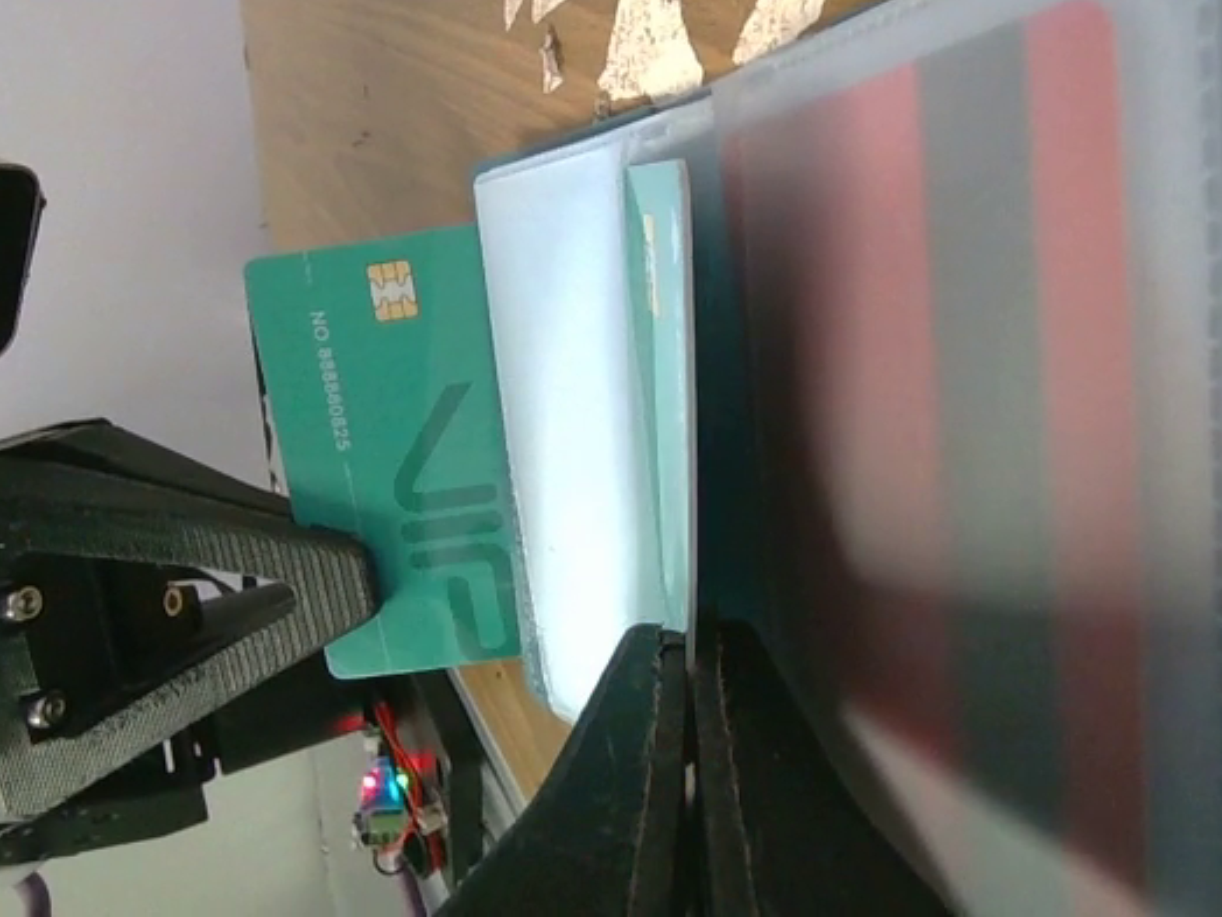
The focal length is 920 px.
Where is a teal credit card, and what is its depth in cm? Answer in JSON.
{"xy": [369, 332], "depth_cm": 16.9}
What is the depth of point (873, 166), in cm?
8.6
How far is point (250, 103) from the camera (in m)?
0.52
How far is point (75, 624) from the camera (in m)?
0.17
